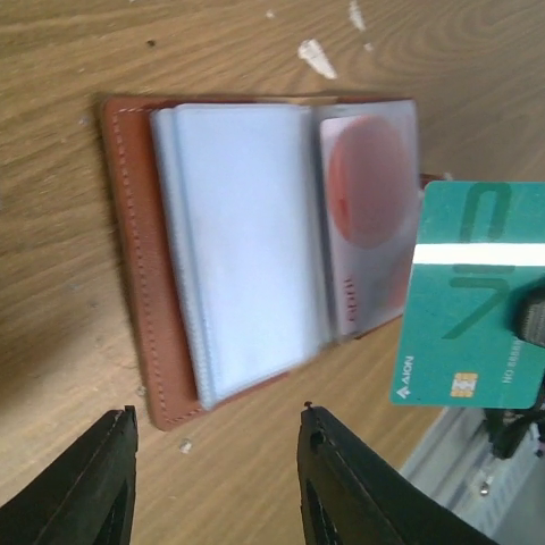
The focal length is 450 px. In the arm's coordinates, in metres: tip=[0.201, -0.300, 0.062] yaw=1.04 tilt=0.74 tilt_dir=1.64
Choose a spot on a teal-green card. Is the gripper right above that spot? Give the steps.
Teal-green card: at (492, 239)
Where the gripper would land: (115, 382)
Gap right in the picture ≈ 0.104 m
Gap up in the picture ≈ 0.042 m
Picture right, in the arm's axes = (cos(yaw), sin(yaw)) = (cos(1.04), sin(1.04)) = (0.506, 0.862)
Picture up, in the arm's axes = (-sin(yaw), cos(yaw)) = (-0.862, 0.506)
Move = gap right × picture right + gap up × picture up = 0.104 × (0.506, 0.862) + 0.042 × (-0.862, 0.506) = (0.016, 0.111) m
Target = tip + move = (0.201, -0.300) + (0.016, 0.111) = (0.217, -0.189) m
Distance to move = √(0.016² + 0.111²) = 0.112 m
Lined up (within 0.02 m)? 0.112 ≥ 0.02, so no
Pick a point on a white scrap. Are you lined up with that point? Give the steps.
White scrap: at (310, 51)
Where the gripper would land: (115, 382)
Gap right in the picture ≈ 0.084 m
Gap up in the picture ≈ 0.119 m
Picture right, in the arm's axes = (cos(yaw), sin(yaw)) = (cos(1.04), sin(1.04)) = (0.506, 0.862)
Picture up, in the arm's axes = (-sin(yaw), cos(yaw)) = (-0.862, 0.506)
Move = gap right × picture right + gap up × picture up = 0.084 × (0.506, 0.862) + 0.119 × (-0.862, 0.506) = (-0.060, 0.133) m
Target = tip + move = (0.201, -0.300) + (-0.060, 0.133) = (0.141, -0.167) m
Distance to move = √((-0.060)² + 0.133²) = 0.146 m
Lined up (within 0.02 m)? 0.146 ≥ 0.02, so no
